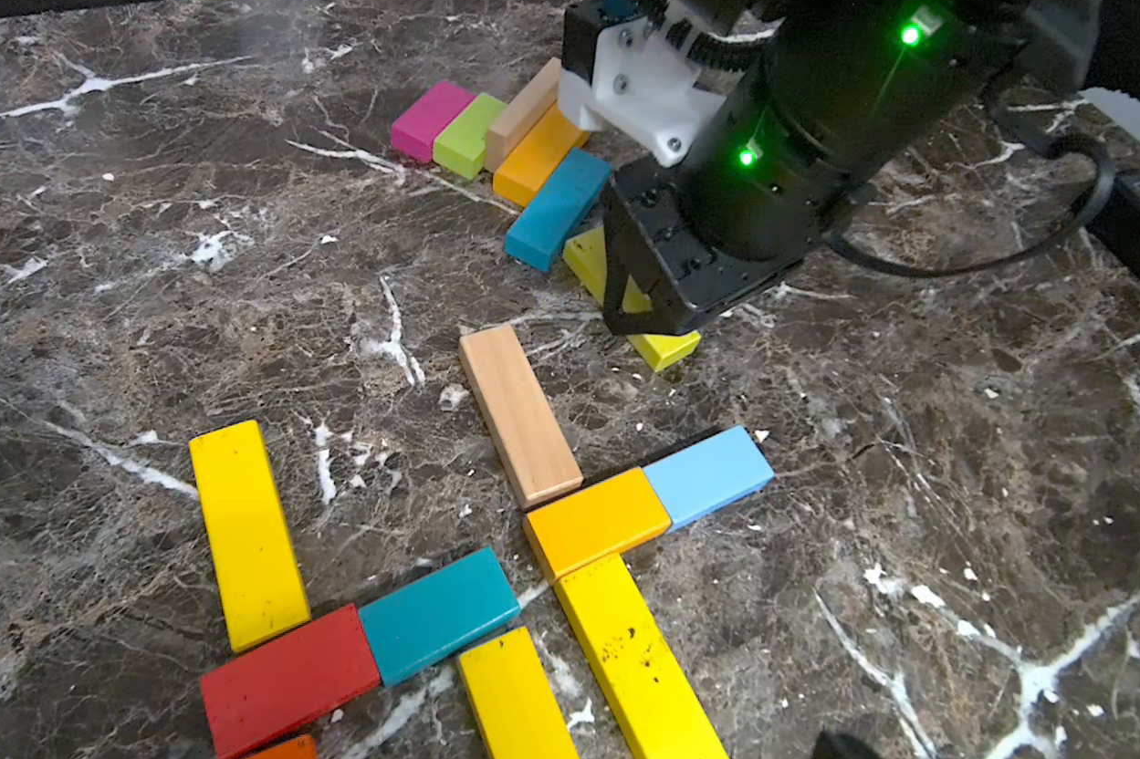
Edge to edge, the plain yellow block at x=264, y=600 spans 3 cm.
